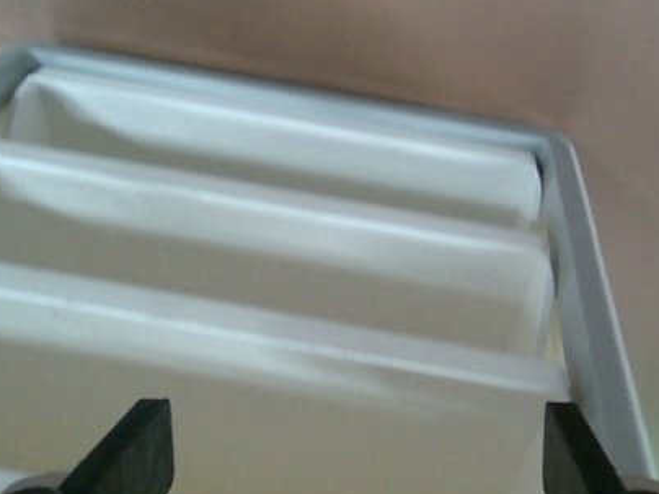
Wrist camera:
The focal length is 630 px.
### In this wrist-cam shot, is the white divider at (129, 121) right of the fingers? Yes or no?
no

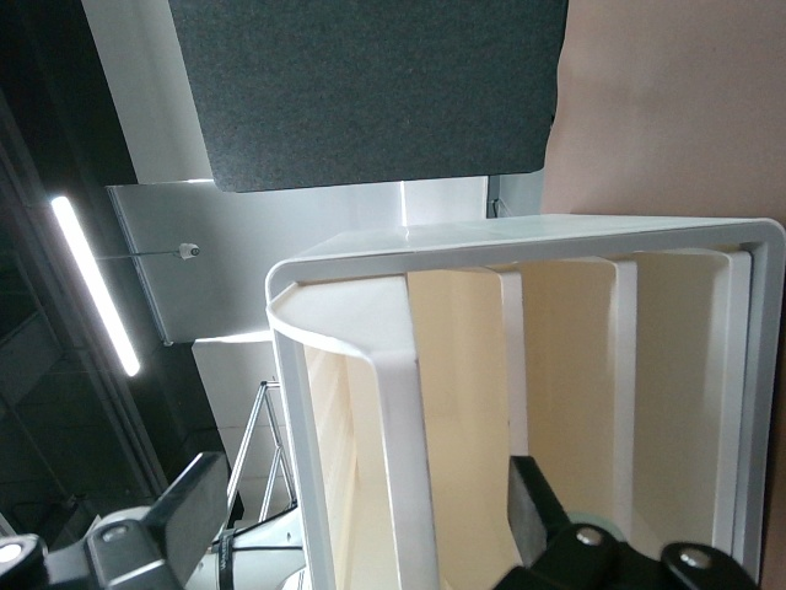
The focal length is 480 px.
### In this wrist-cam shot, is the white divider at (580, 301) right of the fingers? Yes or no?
yes

